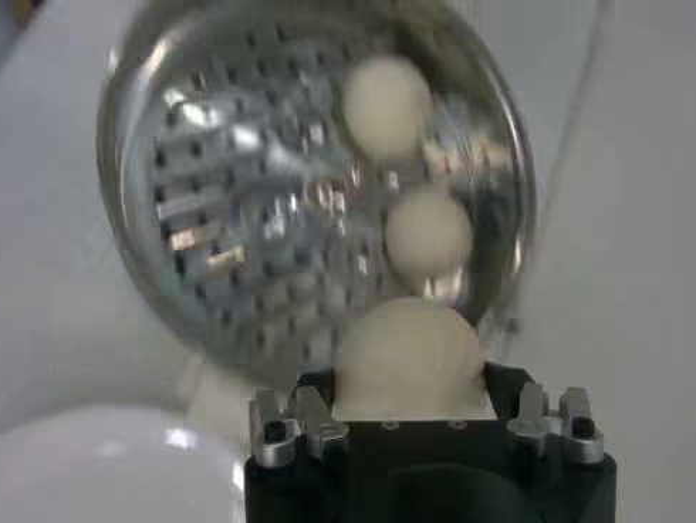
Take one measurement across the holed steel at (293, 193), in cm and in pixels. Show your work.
Real span ≈ 29.3 cm
Endpoints: (102, 193), (534, 193)
Span in the image = 534 - 102 = 432 px
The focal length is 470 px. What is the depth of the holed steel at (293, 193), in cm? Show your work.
Depth = focal length × real span / span in the image = 470 × 29.3 / 432 = 31.9 cm
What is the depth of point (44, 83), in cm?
41.2
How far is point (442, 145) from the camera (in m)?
0.402
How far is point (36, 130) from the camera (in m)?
0.406
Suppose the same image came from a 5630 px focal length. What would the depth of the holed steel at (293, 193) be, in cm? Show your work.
Depth = focal length × real span / span in the image = 5630 × 29.3 / 432 = 381.8 cm
